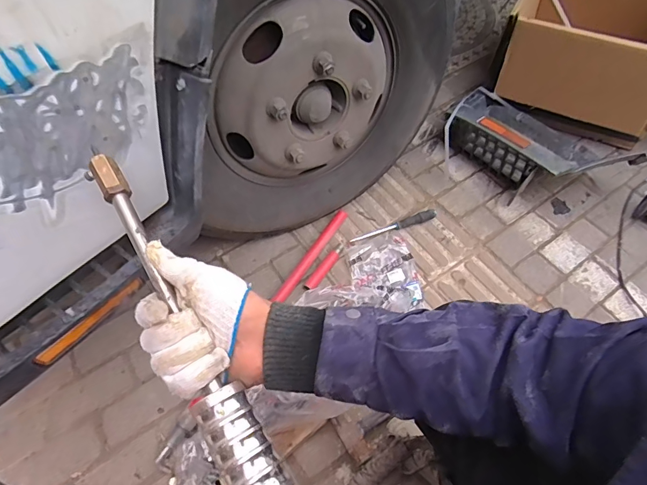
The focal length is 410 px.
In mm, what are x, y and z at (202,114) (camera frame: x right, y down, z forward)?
(-144, -154, 513)

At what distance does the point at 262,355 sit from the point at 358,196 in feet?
2.791

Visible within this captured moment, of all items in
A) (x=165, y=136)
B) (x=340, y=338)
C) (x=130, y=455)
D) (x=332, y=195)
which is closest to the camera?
(x=340, y=338)

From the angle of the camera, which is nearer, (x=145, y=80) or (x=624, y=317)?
(x=145, y=80)

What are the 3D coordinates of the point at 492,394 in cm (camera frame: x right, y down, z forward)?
(13.9, 12.5, 31.8)

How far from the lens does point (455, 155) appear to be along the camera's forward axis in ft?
4.119

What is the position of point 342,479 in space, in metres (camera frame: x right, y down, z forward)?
(0.040, 0.468, 0.787)

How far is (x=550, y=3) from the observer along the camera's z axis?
124.6cm

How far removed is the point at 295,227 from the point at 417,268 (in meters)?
0.345

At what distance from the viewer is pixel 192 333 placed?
1.199 feet

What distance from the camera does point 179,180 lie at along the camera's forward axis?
1.899 feet

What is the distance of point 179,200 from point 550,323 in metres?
0.501

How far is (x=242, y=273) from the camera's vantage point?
108.1 centimetres

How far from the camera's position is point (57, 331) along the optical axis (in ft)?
1.765

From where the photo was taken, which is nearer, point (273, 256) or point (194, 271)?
point (194, 271)

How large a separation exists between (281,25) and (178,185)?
33.5 cm

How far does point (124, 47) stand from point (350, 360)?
0.378m

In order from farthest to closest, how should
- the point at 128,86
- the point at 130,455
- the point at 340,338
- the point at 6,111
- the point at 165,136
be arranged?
the point at 130,455, the point at 165,136, the point at 128,86, the point at 6,111, the point at 340,338

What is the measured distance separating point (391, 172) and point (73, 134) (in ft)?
3.036

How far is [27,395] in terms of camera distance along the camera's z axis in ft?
3.186

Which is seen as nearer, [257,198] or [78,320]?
[78,320]

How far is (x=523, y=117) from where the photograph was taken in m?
1.208

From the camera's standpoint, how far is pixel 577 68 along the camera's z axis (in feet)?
3.862
